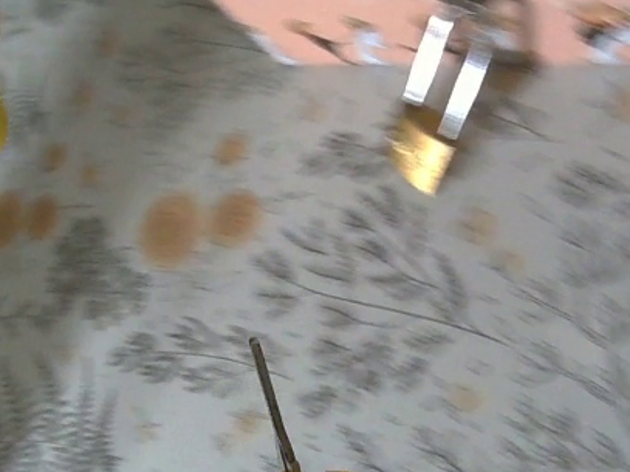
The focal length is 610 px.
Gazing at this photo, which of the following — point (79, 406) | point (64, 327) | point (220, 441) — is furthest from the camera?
point (64, 327)

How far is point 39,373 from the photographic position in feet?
1.110

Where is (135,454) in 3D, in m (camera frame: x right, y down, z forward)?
(-0.089, 0.109, 0.291)

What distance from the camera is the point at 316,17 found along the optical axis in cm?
25.4

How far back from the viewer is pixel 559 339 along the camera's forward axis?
0.216 meters

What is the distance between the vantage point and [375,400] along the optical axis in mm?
242

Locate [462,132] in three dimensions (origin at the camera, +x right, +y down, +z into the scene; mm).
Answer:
(61, -43, 256)

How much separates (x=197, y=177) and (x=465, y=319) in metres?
0.160

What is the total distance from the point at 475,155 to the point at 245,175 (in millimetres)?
114

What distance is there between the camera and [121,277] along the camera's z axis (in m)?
0.327

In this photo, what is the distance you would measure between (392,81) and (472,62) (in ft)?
0.158

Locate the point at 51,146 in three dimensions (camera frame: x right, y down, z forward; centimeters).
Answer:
(-16.8, -5.7, 38.6)

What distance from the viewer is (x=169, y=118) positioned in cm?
34.0

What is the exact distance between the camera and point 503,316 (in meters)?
0.228

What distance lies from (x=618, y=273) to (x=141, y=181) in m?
0.243

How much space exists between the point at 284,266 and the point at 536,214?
0.365ft

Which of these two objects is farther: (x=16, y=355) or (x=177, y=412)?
(x=16, y=355)

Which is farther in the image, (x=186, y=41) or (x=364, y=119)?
(x=186, y=41)

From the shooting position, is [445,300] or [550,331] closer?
[550,331]

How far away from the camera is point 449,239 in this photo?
0.246m

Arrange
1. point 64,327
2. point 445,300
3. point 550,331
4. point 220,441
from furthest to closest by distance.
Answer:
1. point 64,327
2. point 220,441
3. point 445,300
4. point 550,331

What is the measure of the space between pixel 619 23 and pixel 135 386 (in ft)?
0.855

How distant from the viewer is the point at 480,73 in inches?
9.34
